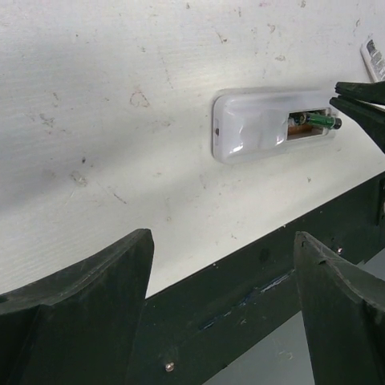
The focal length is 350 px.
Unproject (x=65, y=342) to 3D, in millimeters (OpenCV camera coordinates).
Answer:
(-27, 32, 77)

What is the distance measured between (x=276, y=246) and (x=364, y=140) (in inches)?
6.29

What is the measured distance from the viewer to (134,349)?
0.911 ft

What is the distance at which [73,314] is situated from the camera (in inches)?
3.17

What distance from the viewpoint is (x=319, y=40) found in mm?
283

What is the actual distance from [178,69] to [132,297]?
15.3cm

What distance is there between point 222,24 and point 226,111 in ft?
0.19

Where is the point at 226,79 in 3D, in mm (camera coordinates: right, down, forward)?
(25, -80, 246)

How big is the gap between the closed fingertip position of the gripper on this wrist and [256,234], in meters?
0.18

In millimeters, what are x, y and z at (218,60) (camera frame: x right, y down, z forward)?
(18, -90, 237)

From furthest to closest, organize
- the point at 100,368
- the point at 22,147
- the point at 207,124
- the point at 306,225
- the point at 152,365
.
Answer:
the point at 306,225 > the point at 152,365 > the point at 207,124 > the point at 22,147 > the point at 100,368

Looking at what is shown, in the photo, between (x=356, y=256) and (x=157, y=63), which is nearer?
(x=157, y=63)

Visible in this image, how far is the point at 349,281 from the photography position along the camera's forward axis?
0.273 ft

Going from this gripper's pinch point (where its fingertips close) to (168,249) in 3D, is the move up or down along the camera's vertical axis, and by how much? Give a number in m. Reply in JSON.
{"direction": "down", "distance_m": 0.025}

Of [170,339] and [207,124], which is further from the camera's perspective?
[170,339]

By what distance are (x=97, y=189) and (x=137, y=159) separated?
31mm

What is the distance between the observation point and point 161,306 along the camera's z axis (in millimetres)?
281

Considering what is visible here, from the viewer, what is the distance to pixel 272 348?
399mm

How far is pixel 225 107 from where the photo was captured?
0.771 ft

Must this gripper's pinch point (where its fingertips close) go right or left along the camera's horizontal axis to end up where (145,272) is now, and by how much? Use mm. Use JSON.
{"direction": "left", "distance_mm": 31}

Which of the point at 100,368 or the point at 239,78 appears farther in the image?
the point at 239,78

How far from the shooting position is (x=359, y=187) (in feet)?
1.30

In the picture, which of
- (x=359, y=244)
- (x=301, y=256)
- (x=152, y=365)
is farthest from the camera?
(x=359, y=244)

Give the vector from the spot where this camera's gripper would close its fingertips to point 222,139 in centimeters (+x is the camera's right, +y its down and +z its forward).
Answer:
(0.8, -5.6, 9.3)

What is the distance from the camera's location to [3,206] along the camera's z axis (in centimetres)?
19.6

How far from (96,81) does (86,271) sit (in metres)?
0.13

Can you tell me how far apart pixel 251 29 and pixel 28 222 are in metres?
0.19
